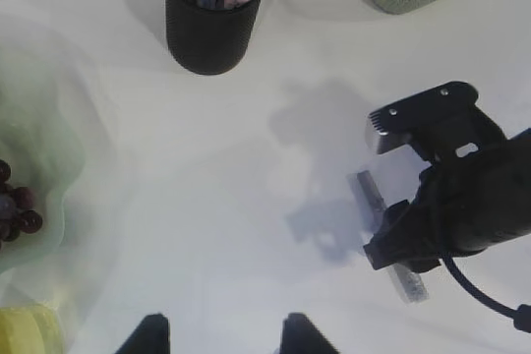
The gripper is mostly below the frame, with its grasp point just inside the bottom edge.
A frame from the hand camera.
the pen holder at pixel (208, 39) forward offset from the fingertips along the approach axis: 33.3 centimeters
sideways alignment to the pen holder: 1.1 centimeters left
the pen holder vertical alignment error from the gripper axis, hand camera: 6.8 centimeters up
